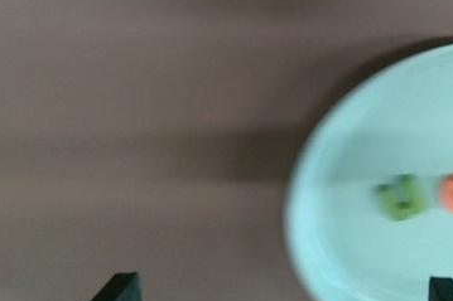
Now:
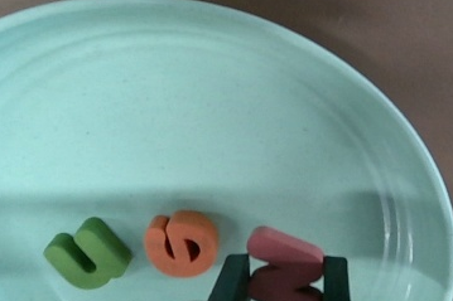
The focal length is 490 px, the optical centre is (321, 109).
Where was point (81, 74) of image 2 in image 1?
[428, 83]
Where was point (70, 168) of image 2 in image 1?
[402, 141]
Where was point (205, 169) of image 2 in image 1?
out of view
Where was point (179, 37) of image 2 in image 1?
out of view
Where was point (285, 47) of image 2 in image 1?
out of view
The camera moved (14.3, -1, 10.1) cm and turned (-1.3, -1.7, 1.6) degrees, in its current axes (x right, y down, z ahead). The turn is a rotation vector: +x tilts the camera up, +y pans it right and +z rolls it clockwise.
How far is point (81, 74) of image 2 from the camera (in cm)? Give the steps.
In image 1: (428, 83)
Lens distortion: small
With the camera's turn undone = (428, 83) rotated by (1.3, 1.7, -1.6) degrees = (443, 68)
Disparity in x = 443 - 81 = 362 px
Pixels from centre = 443 - 321 = 122 px
Depth = (focal length × move right - pixels from centre × move ahead) / disparity = (490 × 14.3 - 122 × 10.1) / 362 = (7007 - 1232.2) / 362 = 5774.8 / 362 = 16.0 cm
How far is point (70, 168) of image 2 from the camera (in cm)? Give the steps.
In image 1: (402, 141)
Lens distortion: small
With the camera's turn undone = (402, 141) rotated by (1.3, 1.7, -1.6) degrees = (418, 128)
Disparity in x = 418 - 70 = 348 px
Pixels from centre = 418 - 321 = 97 px
Depth = (focal length × move right - pixels from centre × move ahead) / disparity = (490 × 14.3 - 97 × 10.1) / 348 = (7007 - 979.7) / 348 = 6027.3 / 348 = 17.3 cm
